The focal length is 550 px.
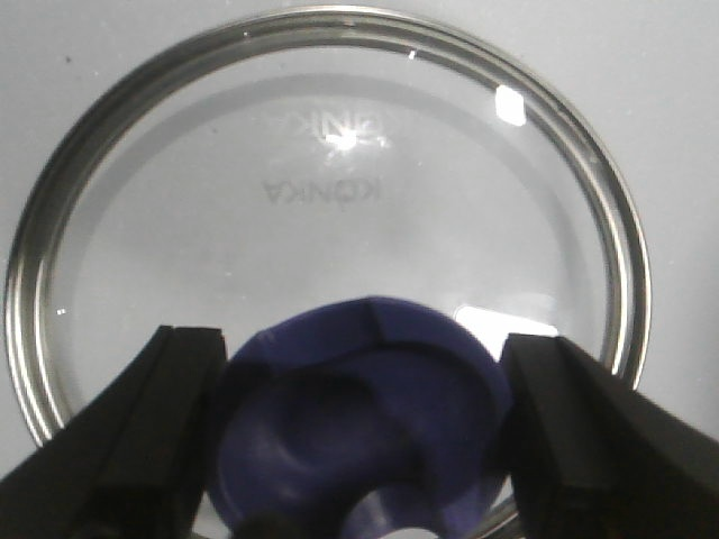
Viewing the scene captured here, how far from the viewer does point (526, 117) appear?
0.16 m

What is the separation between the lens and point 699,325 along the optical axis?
7.00 inches

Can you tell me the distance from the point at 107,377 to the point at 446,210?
0.363 ft

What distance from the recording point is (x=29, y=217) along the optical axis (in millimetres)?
148

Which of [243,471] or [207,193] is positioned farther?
[207,193]

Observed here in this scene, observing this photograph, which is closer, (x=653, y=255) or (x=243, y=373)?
(x=243, y=373)

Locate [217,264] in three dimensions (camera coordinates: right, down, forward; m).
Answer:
(-0.041, 0.006, 0.159)

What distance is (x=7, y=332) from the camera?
0.15 m

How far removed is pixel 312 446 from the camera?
10.3 centimetres

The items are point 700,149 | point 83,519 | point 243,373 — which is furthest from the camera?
point 700,149

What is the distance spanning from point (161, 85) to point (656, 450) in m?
0.14

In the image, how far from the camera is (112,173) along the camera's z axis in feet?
0.49

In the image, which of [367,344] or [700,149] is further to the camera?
[700,149]

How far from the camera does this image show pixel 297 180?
0.510ft

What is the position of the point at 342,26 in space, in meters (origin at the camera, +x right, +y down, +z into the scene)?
(-0.005, -0.057, 0.145)

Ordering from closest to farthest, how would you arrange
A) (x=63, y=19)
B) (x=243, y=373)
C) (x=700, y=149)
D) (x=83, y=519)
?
(x=83, y=519) → (x=243, y=373) → (x=63, y=19) → (x=700, y=149)

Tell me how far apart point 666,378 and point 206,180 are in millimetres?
158

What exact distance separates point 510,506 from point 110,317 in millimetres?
137

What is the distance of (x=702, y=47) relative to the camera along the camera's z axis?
160 mm

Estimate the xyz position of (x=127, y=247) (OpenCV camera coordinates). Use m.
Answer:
(-0.065, 0.001, 0.155)

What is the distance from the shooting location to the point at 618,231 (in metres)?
0.17

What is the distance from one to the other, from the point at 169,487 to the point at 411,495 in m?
0.05
